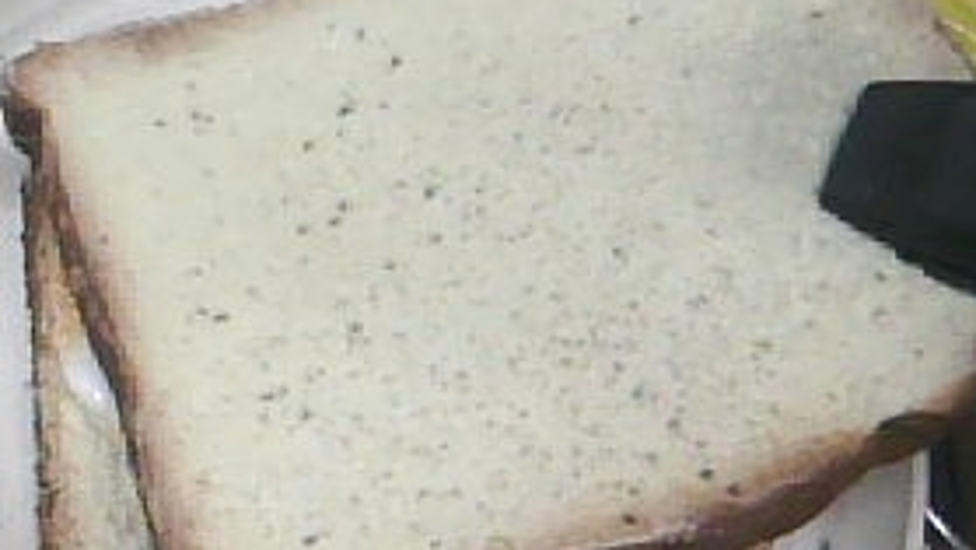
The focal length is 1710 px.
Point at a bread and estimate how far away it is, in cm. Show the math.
Location: (484, 327)
Edge pixels: (119, 410), (821, 171)
Apparent span = sqrt((821 - 119)^2 + (410 - 171)^2) = 742 px
Physical span ≈ 11.6 cm
Depth = focal length * physical span / apparent span = 1710 * 11.6 / 742 = 26.7 cm
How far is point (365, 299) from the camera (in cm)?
25.0
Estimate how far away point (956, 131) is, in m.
0.255
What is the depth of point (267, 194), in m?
0.256
